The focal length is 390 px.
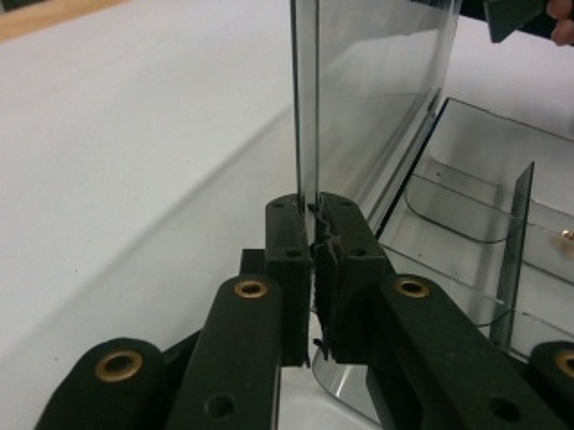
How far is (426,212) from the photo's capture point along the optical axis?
222mm

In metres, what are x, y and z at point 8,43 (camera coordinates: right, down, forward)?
(-0.228, -0.140, 0.307)

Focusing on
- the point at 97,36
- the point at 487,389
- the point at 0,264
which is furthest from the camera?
the point at 97,36

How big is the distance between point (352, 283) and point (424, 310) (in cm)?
1.5

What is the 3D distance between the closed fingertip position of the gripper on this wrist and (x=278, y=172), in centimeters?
13.0

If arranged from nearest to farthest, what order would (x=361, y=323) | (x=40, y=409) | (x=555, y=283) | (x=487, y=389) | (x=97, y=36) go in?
(x=487, y=389)
(x=361, y=323)
(x=40, y=409)
(x=555, y=283)
(x=97, y=36)

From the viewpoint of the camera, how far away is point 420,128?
21.0 centimetres

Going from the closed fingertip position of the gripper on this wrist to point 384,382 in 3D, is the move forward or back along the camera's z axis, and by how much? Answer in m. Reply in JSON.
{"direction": "back", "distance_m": 0.041}

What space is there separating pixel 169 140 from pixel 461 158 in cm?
19.0

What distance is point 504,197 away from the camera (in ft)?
0.816

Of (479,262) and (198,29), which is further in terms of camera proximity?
(198,29)

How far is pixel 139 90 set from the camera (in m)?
0.284

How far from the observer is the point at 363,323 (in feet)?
0.257

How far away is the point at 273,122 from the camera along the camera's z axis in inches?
10.89

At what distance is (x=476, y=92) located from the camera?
13.75 inches

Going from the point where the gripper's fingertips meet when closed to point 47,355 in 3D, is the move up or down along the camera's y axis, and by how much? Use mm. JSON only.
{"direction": "down", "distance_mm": 47}

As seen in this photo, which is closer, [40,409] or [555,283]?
[40,409]

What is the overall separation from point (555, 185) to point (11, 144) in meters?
0.328

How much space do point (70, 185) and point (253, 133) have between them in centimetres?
11.8

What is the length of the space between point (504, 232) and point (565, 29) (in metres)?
0.153

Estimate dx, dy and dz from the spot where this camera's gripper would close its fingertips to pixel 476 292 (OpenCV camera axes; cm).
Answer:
(8.0, 2.7, 6.4)

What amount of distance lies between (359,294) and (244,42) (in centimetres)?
33.9

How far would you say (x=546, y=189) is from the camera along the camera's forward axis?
0.244m

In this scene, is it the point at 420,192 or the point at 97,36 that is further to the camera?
the point at 97,36

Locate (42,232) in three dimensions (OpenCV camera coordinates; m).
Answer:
(-0.120, 0.008, 0.185)

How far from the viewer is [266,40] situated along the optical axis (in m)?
0.369

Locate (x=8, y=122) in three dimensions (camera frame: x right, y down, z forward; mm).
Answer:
(-177, -59, 238)
